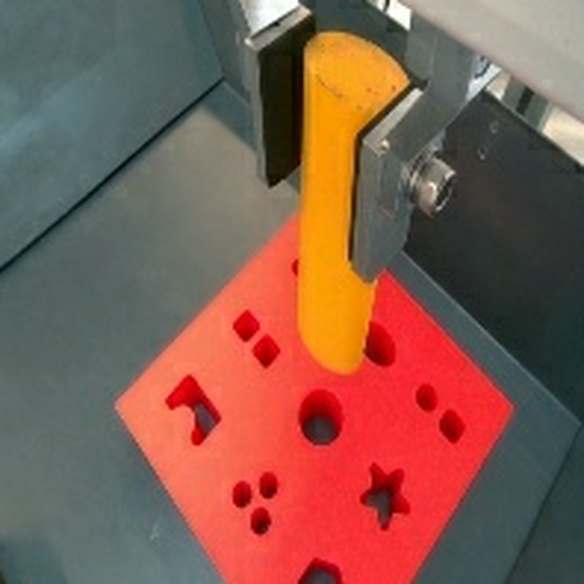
depth of point (19, 128)
In millimetres, please. Roughly is fine. Spell it out.
Answer:
four hundred seventy-two millimetres
Judge whether point (482, 131) lies more than 500 millimetres away from the camera.
Answer:
no
Camera distance of point (535, 163), in millimetres? Roughly is fine. Spell it out.
Answer:
three hundred fifty-six millimetres
How far away does point (187, 491) sit from the point where this was shot, in millimetres? Roughly is fine. Spell it out.
Answer:
three hundred forty-five millimetres
If I'm looking through this camera, how far away is point (7, 573), in millimetres? Roughly is fine. Spell it out.
Answer:
three hundred seventy-one millimetres
Point (443, 317) vs point (255, 482): is the first one nearer the camera?
Answer:
no
Estimate, in the real 3D scene, the distance from point (7, 573) to point (482, 131). In millimetres, please. Roughly is fine. Spell it out.
Answer:
four hundred seventy-one millimetres
